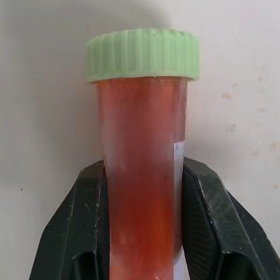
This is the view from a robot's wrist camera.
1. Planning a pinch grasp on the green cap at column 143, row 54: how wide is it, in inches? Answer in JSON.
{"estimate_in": 0.5}
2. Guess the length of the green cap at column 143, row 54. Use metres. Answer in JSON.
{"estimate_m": 0.033}
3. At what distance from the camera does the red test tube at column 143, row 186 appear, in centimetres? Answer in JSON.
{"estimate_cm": 7.8}
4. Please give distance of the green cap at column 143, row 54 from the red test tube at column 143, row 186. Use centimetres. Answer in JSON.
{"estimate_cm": 3.6}
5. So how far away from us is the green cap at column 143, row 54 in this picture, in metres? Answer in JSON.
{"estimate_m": 0.071}
